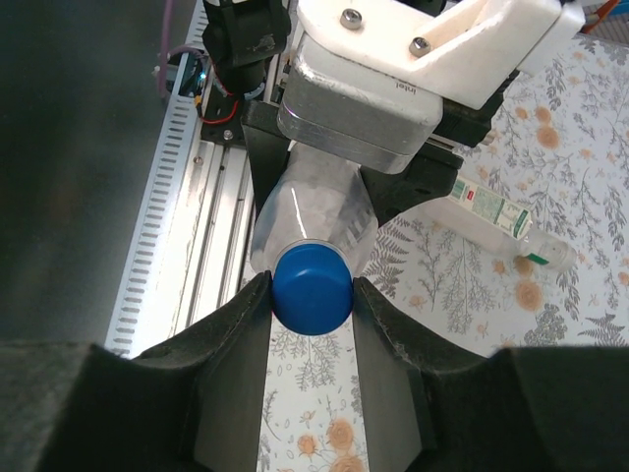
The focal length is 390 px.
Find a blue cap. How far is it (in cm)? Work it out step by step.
Position in the image: (313, 294)
Endpoints: (312, 243), (312, 334)
Apparent size = 334 − 243 = 91 px
Physical size ≈ 3.4 cm
Depth = focal length × physical size ÷ apparent size = 390 × 3.4 ÷ 91 = 14.6 cm
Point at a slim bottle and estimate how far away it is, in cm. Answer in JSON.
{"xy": [496, 223], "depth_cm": 47.4}
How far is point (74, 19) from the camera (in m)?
0.521
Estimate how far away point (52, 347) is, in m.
0.035
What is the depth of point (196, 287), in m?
0.449
